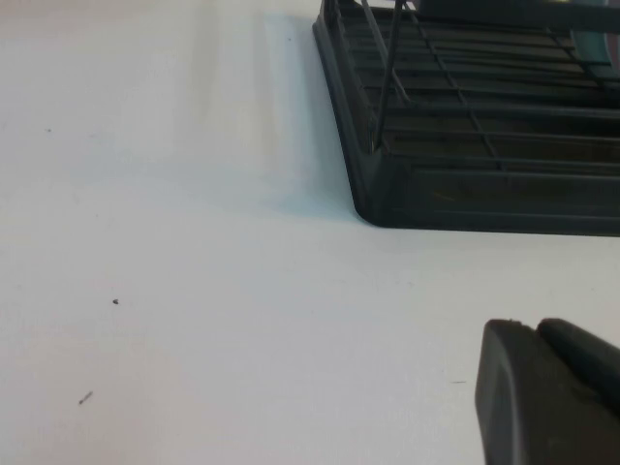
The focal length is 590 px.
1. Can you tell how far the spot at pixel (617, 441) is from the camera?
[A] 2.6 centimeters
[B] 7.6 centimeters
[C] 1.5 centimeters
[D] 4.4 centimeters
B
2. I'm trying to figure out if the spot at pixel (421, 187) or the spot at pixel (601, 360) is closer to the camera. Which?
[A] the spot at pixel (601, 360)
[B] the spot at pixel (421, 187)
A
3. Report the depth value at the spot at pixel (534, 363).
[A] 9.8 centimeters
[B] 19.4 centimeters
A
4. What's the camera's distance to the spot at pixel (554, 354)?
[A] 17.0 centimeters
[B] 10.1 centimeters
B
